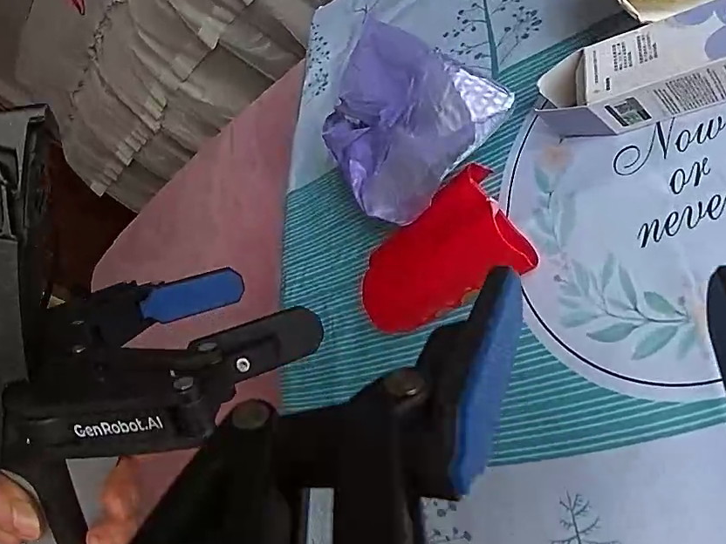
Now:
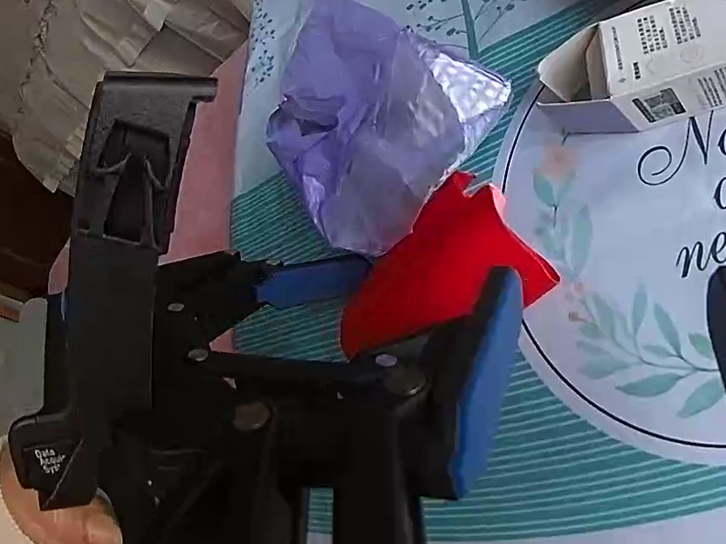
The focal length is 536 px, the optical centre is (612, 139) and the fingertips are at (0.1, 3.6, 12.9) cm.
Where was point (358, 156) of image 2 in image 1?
[394, 145]
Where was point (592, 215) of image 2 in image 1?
[577, 199]
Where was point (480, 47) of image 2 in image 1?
[500, 68]
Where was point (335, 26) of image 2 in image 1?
[380, 46]
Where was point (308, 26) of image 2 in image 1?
[359, 46]
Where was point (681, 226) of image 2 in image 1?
[643, 207]
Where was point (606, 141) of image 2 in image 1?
[591, 142]
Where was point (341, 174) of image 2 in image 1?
[379, 159]
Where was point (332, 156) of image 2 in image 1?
[374, 145]
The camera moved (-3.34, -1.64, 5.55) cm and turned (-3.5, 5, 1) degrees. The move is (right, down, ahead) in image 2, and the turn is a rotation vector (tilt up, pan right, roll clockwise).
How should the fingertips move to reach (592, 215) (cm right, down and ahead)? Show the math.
In image 1: (577, 199)
Lens distortion: small
Corrected for the turn = (577, 199) rotated by (3.5, -5, -1) degrees = (531, 167)
Parallax in x = 531 - 592 = -61 px
Pixels from centre = 531 - 612 = -81 px
Depth = (focal length * move right - pixels from centre * move ahead) / parallax = (536 * (-3.34) - (-81) * 5.55) / (-61) = (-1790.24 - (-449.55)) / (-61) = -1340.69 / (-61) = 22.0 cm
Right of the camera = (x - centre x) * depth / focal length = (592 - 612) * 22.0 / 536 = -0.8 cm
Down from the camera = (y - centre y) * depth / focal length = (215 - 139) * 22.0 / 536 = 3.1 cm
Offset = (right, down, depth) - fingertips = (-0.8, 3.1, 22.0) - (0.1, 3.6, 12.9) = (-0.9, -0.5, 9.1) cm
Is that point where the fingertips would close? no
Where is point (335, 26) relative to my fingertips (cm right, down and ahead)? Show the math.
In image 1: (380, 46)
Lens distortion: too large to triangulate
Estimated depth: about 20.8 cm
Right of the camera: about -12.1 cm
Down from the camera: about -4.9 cm
Offset = (right, down, depth) - fingertips = (-12.1, -4.9, 20.8) - (0.1, 3.6, 12.9) = (-12.2, -8.5, 7.9) cm
Is that point where the fingertips would close? no
